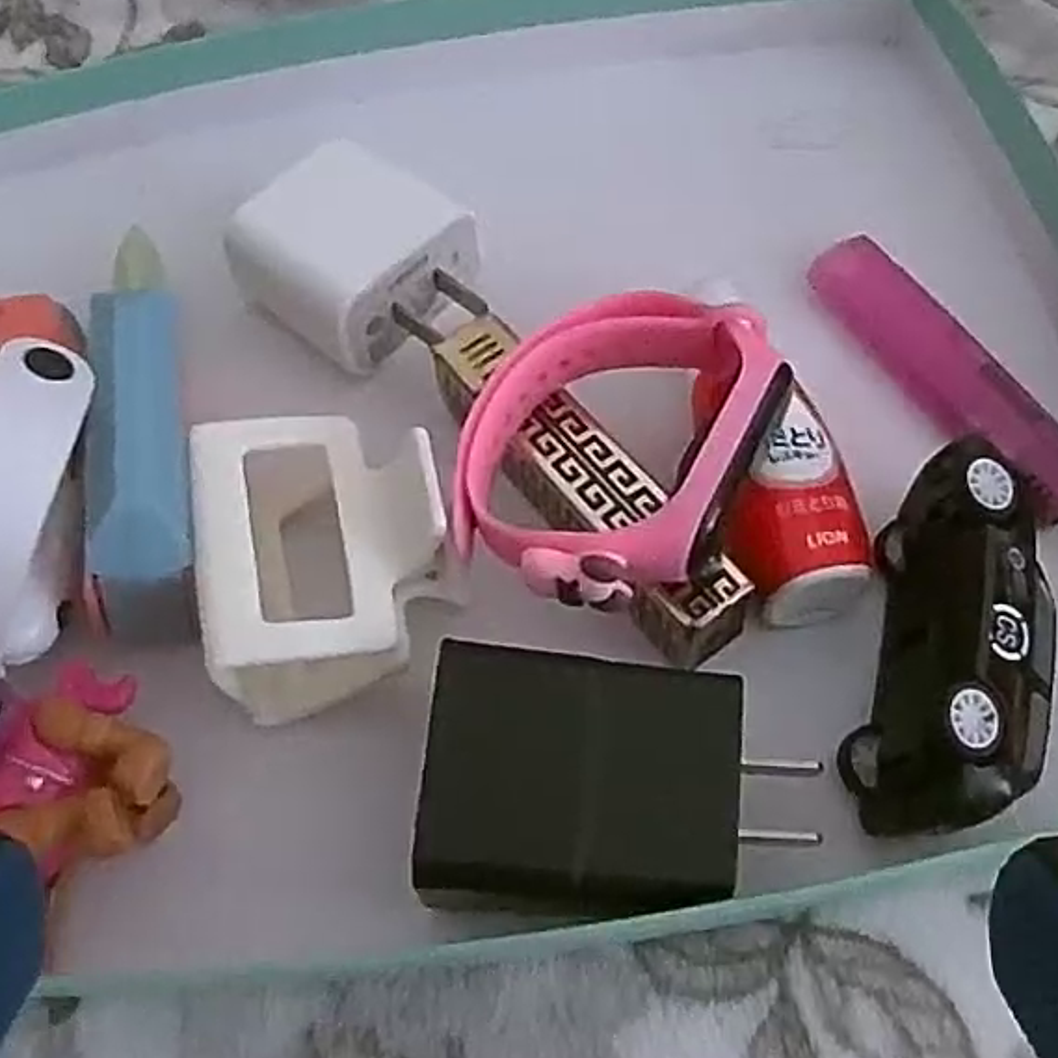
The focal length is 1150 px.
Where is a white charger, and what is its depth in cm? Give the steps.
Pixel: (348, 255)
Edges: (292, 333), (410, 171)
Span in the image = √((410 − 292)² + (333 − 171)²) = 200 px
Actual span ≈ 4.5 cm
Distance from the camera = focal length × actual span / span in the image = 1150 × 4.5 / 200 = 25.9 cm
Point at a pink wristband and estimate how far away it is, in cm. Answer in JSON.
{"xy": [601, 439], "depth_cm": 20.7}
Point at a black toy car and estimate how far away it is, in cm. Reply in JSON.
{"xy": [964, 661], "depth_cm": 17.6}
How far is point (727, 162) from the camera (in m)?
0.278
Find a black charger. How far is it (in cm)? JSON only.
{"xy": [582, 802], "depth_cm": 17.5}
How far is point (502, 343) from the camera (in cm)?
23.0
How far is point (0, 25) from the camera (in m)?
0.348
